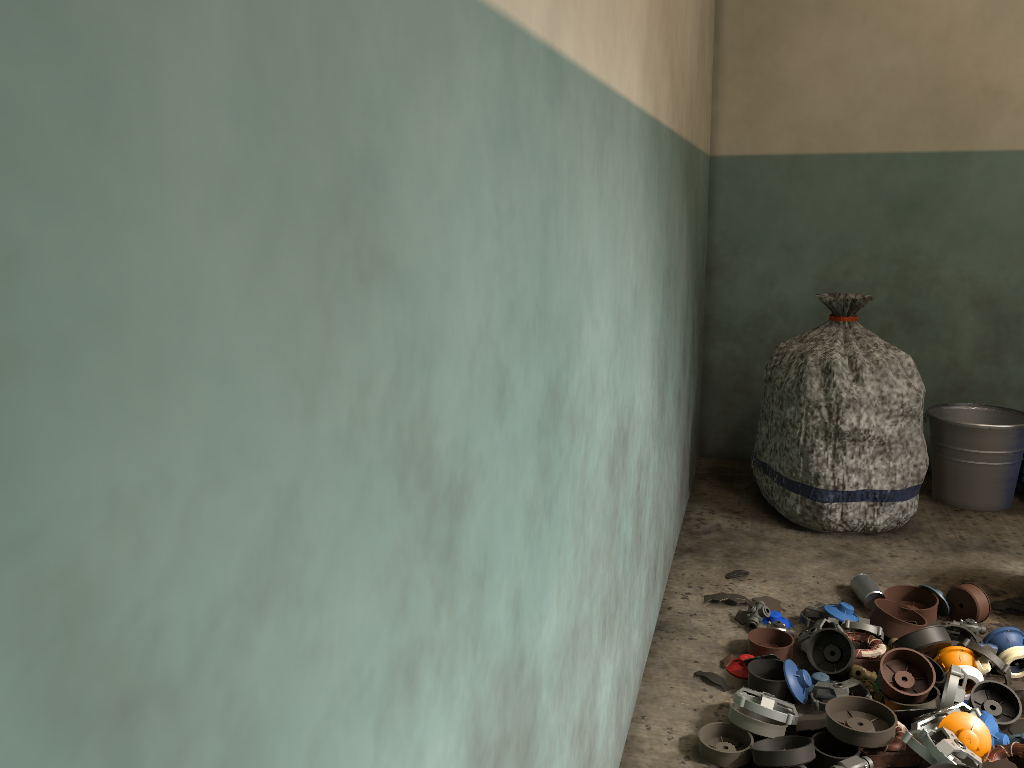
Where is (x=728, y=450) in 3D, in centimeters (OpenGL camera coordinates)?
(73.4, -22.6, -312.3)

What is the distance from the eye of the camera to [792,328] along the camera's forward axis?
9.812ft

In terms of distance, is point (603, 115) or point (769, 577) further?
point (769, 577)

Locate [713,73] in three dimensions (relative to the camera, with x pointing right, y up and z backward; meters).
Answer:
(0.635, 0.979, -2.903)

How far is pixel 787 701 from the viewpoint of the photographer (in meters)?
1.63

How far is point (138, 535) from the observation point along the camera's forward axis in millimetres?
286

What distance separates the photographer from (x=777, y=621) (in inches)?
73.45

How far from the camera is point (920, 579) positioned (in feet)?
7.02

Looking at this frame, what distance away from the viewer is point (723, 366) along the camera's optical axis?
10.081ft

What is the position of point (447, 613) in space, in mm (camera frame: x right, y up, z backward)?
(-41, -146, -585)

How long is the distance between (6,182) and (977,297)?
303.7cm

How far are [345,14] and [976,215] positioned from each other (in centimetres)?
282.2

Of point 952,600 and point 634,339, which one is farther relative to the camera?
point 952,600

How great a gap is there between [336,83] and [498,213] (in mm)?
262

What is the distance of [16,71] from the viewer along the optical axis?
0.23 m

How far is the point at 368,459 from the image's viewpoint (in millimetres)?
454

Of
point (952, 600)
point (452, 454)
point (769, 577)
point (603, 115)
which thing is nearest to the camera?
point (452, 454)

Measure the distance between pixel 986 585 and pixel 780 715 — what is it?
0.89m

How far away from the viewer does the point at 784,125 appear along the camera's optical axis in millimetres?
2878

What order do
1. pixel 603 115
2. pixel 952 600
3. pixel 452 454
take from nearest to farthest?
pixel 452 454 → pixel 603 115 → pixel 952 600

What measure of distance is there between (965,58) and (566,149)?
237.0 centimetres

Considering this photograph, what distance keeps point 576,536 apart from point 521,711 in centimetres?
24.9

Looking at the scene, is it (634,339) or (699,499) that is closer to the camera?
(634,339)
